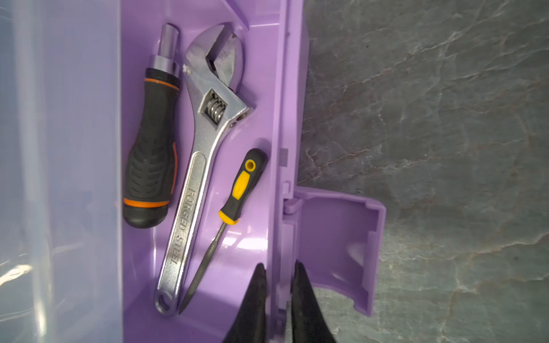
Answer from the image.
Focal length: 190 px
**Estimate the real-world distance between the purple box at [279, 89] and point [491, 93].**
131 millimetres

**Identify whichever of point [472, 247] and the purple box at [279, 89] lies farther from the camera.**
point [472, 247]

**Depth of point [232, 20] from the viewer?**
123 millimetres

**For the log: distance between point [459, 309] and point [435, 290]?**
17 millimetres

**Say the depth of point [442, 89].**
117 millimetres

**Estimate the camera's range to point [435, 290].**
128 millimetres

**I'm wondering how far point [472, 247] is from point [393, 180].**
59 millimetres

**How far back from the lens is point [393, 180]?**
129 millimetres

